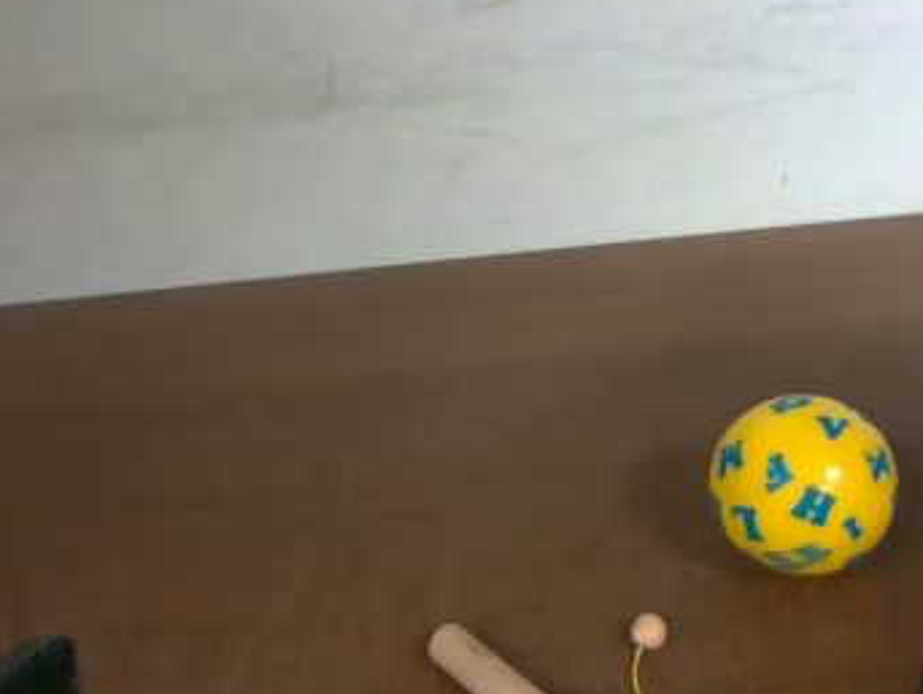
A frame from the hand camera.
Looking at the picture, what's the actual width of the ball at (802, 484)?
That'd be about 2.6 in.

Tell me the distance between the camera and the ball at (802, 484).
12.3 in or so.

